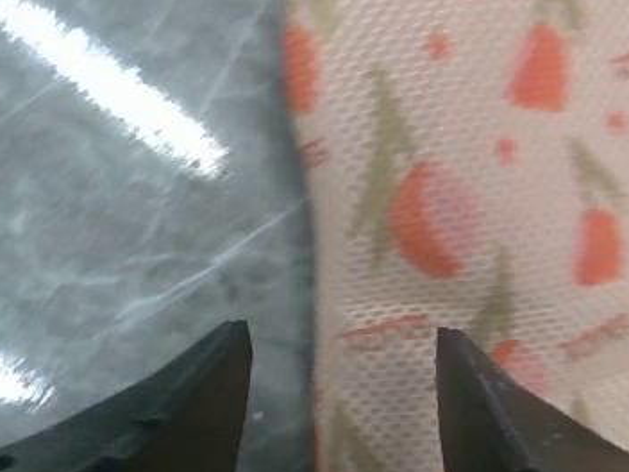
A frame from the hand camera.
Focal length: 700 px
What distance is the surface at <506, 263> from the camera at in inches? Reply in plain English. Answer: It's roughly 7 inches from the lens.
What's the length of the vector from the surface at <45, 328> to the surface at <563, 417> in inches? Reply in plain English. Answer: My estimate is 6 inches.
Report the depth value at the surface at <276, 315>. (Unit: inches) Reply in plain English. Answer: About 8 inches.
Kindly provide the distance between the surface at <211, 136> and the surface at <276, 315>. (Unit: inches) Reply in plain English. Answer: Roughly 2 inches.
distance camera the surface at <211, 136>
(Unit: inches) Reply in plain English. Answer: Around 8 inches.
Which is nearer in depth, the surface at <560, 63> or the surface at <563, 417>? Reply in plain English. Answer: That would be the surface at <563, 417>.
